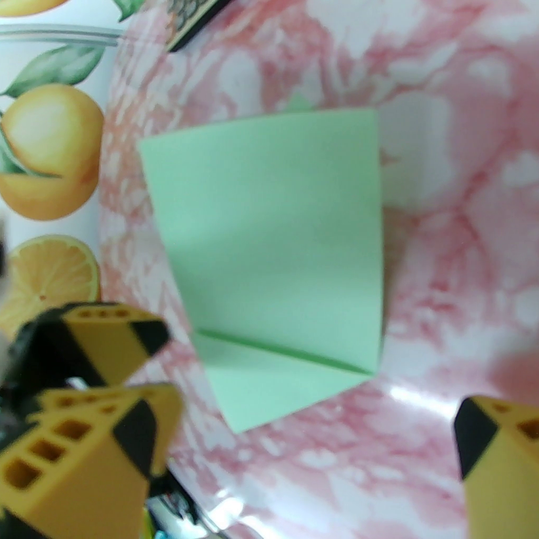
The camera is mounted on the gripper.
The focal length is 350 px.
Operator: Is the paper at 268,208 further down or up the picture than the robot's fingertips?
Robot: up
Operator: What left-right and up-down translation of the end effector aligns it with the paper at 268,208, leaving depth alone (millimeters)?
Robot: 16 left, 42 up
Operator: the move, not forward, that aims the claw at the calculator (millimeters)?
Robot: 98 left, 157 up
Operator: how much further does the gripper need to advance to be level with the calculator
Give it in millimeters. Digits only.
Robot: 227
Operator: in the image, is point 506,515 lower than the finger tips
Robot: yes
